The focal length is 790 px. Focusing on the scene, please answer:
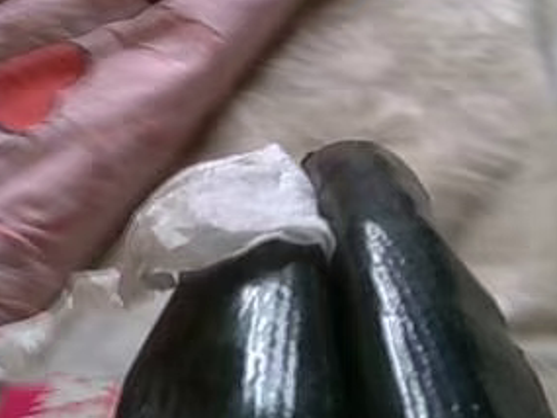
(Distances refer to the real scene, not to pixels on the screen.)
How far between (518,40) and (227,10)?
6.37 inches

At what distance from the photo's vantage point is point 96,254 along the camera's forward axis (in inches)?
13.44

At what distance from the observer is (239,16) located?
40.2cm

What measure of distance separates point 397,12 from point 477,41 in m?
0.051

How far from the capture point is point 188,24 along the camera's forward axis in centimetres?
39.2

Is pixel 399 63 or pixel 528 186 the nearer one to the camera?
pixel 528 186

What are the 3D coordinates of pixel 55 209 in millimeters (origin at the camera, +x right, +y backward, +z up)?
(-93, -323, 0)

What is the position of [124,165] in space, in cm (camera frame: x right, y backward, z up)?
(-6.9, -34.4, 1.9)

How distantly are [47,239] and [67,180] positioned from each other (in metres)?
0.027

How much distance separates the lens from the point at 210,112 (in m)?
0.389

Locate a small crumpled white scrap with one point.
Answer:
(212, 215)

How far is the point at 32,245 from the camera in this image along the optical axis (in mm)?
315

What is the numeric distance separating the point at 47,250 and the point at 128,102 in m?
0.080

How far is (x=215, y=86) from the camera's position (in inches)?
15.24

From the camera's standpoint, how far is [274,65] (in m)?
0.422

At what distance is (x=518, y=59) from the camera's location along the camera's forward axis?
16.37 inches

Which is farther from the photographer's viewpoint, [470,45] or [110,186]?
[470,45]
